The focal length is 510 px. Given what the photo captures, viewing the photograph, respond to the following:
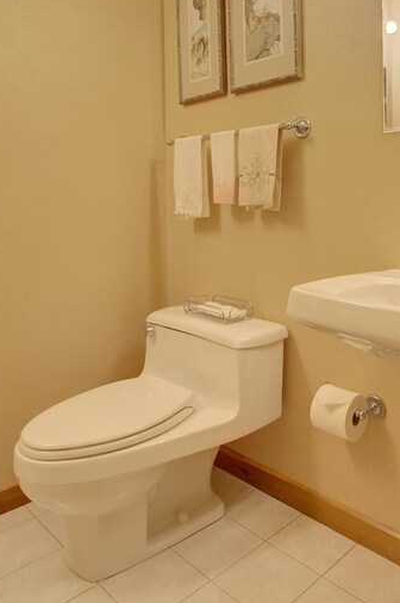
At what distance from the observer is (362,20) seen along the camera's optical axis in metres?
1.21

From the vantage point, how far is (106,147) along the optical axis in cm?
184

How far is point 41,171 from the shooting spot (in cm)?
172

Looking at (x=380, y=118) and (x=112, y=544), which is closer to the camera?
(x=380, y=118)

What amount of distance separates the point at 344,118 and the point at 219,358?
77 centimetres

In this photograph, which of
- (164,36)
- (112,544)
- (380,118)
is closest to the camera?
(380,118)

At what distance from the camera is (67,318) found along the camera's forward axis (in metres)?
1.86

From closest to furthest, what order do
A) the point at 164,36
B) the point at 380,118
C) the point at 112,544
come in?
the point at 380,118
the point at 112,544
the point at 164,36

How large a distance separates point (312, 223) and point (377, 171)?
0.87ft

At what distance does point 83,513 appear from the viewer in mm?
1364

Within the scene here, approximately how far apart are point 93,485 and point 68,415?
0.66ft

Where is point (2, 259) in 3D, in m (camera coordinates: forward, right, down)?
(1.70, -0.60, -0.15)

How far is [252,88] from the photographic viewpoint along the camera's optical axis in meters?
1.55

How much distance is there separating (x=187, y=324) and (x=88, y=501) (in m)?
0.53

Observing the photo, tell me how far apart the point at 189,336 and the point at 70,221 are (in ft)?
1.92

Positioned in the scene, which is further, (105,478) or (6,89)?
(6,89)

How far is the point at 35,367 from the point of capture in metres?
1.82

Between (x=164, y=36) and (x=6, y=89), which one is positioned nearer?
(x=6, y=89)

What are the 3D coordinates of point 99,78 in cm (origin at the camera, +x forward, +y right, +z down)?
(178, -36, -80)

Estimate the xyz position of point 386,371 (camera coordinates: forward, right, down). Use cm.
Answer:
(136, 49, 18)

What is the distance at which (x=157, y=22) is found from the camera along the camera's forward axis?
1.88 m

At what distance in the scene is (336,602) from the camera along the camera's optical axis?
52.3 inches

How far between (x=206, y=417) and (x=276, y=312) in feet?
1.23
